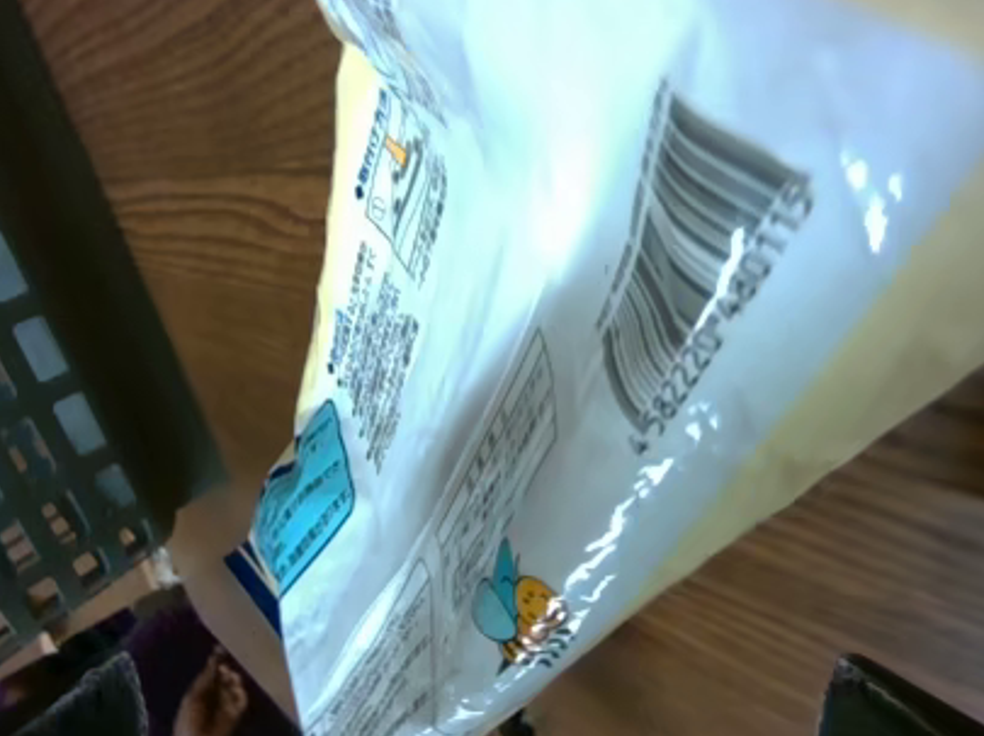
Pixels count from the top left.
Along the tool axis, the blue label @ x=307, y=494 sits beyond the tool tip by 8.3 centimeters.
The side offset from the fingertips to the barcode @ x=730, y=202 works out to 2.1 centimeters to the right.
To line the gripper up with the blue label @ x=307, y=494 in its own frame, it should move 3.9 centimeters to the left and 2.1 centimeters down.
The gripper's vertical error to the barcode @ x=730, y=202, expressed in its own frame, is 5.9 centimeters up.
